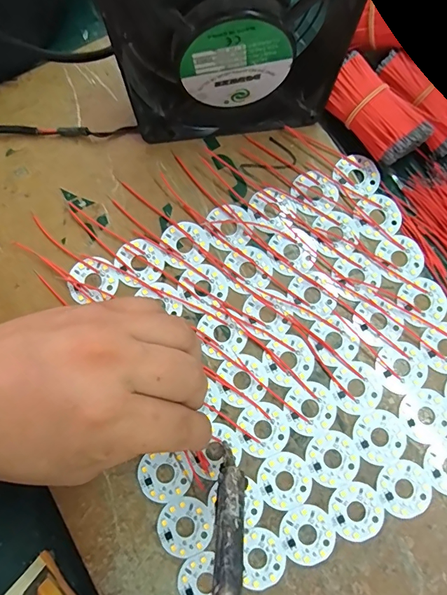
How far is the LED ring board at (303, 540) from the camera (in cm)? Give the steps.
Edges: (307, 504), (307, 566)
True span ≈ 3.5 cm
Span in pixels = 566 - 504 = 62 px
Focal length ≈ 400 px
Distance = focal length · true span / span in pixels = 400 · 3.5 / 62 = 22.6 cm
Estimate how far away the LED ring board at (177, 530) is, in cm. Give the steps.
Edges: (185, 496), (185, 559)
True span ≈ 3.5 cm
Span in pixels = 559 - 496 = 63 px
Distance = focal length · true span / span in pixels = 400 · 3.5 / 63 = 22.2 cm
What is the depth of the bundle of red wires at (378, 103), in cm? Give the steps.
Edges: (343, 63), (421, 145)
True span ≈ 7.3 cm
Span in pixels = √((421 - 343)² + (145 - 63)²) = 113 px
Distance = focal length · true span / span in pixels = 400 · 7.3 / 113 = 25.8 cm
